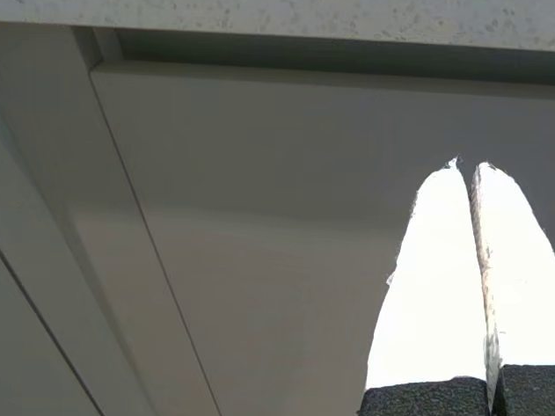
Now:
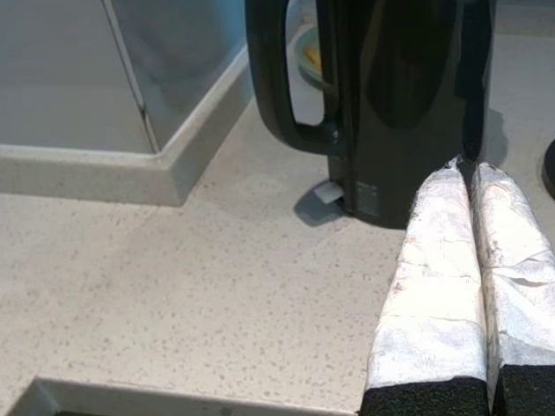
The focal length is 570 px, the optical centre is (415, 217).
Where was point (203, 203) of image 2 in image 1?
out of view
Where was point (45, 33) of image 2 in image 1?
out of view
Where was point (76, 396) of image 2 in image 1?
out of view
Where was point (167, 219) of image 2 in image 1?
out of view
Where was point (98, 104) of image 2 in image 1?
out of view
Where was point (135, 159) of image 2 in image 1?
out of view
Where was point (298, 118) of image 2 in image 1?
out of view
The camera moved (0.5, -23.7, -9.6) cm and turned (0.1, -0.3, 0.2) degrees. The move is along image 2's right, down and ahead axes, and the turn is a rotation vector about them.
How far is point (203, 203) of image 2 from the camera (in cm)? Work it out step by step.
In image 1: out of view, so can't triangulate
Estimated depth ≈ 50.2 cm
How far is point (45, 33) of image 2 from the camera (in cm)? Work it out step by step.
In image 1: out of view, so can't triangulate
Estimated depth ≈ 41.8 cm
